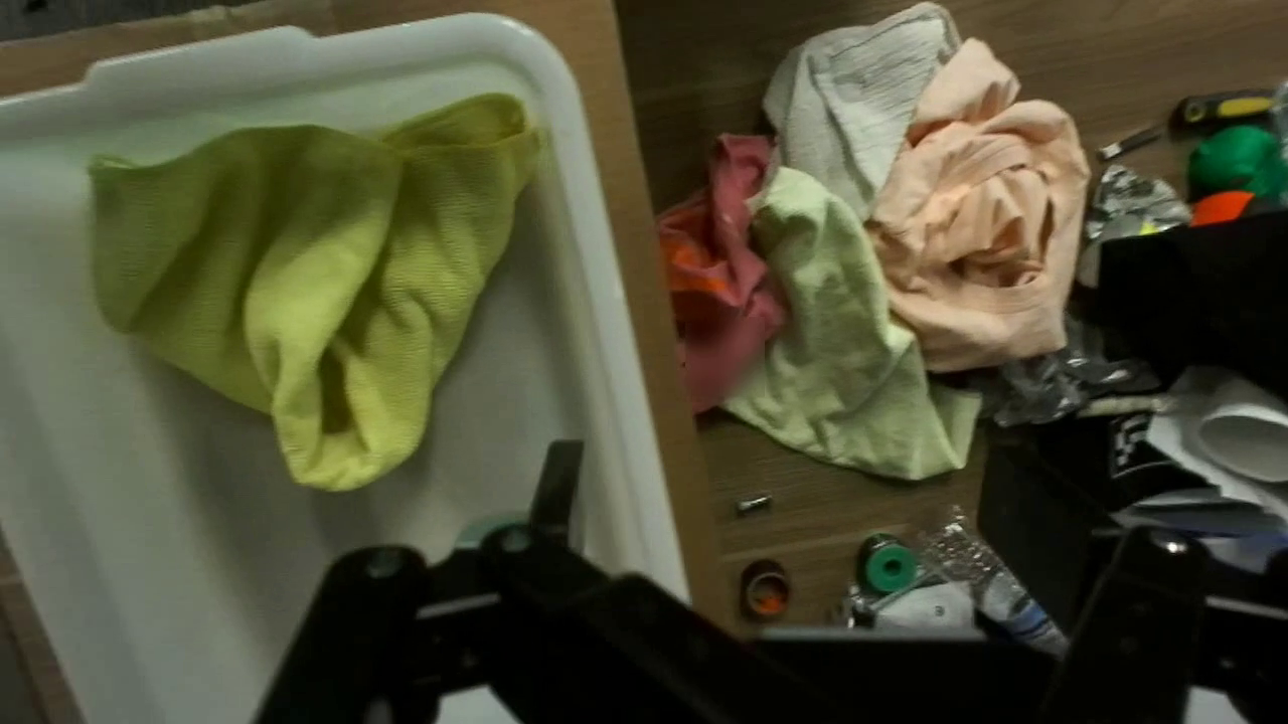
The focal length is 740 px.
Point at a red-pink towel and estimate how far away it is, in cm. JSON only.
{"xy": [740, 240], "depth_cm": 60.5}
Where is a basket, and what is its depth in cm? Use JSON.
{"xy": [607, 262], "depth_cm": 30.0}
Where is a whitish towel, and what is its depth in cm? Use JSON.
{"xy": [855, 110], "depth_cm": 59.5}
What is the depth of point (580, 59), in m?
0.373
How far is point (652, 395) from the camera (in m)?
0.403
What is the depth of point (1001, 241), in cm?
61.0
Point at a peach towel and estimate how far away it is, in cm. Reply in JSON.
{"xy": [992, 201], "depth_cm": 59.7}
